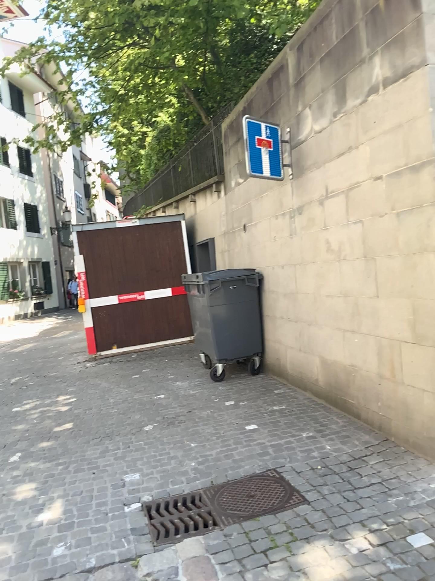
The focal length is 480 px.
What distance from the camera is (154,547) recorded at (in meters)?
2.53

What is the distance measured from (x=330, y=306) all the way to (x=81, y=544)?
8.84 feet

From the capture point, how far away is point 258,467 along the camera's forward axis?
3318mm

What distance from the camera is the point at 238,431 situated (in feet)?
13.3

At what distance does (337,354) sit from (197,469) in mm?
1603

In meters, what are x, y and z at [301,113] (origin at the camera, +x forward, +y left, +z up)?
(4.60, -0.79, 1.67)

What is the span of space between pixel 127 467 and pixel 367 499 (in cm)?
174

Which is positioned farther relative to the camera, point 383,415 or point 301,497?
point 383,415

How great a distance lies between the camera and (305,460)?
3.33 meters

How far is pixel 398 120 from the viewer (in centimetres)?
318

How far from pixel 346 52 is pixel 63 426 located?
407cm

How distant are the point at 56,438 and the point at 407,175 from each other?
358 cm

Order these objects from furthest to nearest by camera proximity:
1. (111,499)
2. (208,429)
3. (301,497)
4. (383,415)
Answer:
(208,429) → (383,415) → (111,499) → (301,497)

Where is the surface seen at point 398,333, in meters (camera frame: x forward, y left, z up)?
(3.33, -1.24, -0.31)

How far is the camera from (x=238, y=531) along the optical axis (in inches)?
102

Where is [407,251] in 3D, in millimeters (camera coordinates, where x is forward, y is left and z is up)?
(3176, -1246, 242)

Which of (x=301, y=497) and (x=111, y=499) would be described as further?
(x=111, y=499)

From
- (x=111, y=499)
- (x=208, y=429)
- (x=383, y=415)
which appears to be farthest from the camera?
(x=208, y=429)

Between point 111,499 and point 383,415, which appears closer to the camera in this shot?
point 111,499

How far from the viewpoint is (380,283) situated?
349 cm

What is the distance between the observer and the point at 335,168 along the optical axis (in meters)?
4.00

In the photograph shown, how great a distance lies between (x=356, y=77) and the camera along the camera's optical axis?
3.62 metres

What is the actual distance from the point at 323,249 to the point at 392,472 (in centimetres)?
199
